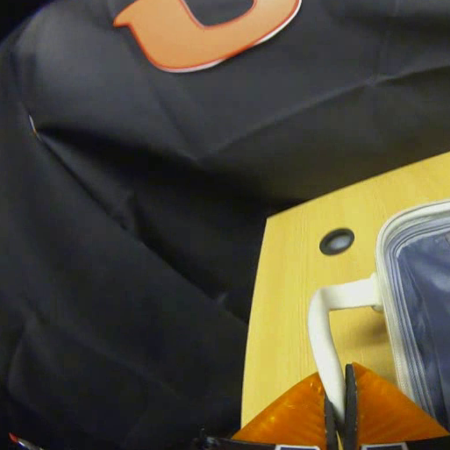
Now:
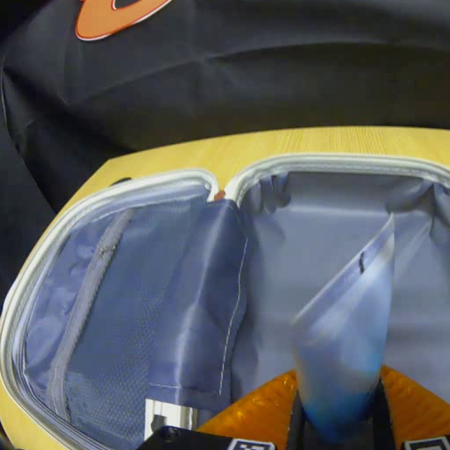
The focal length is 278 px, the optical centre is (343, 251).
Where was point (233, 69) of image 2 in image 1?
[415, 91]
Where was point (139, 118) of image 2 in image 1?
[309, 160]
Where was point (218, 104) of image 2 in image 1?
[408, 130]
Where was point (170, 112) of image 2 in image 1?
[352, 146]
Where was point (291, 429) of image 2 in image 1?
on the gripper
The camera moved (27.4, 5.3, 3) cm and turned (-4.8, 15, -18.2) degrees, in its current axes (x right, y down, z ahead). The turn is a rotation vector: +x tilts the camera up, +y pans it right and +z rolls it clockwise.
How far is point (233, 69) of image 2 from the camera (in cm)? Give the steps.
Match in image 1: (415, 91)
Lens distortion: too large to triangulate
Depth by eye ≈ 32.0 cm
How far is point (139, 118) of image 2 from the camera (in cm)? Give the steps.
Match in image 1: (309, 160)
Lens distortion: too large to triangulate
Depth by eye ≈ 34.8 cm
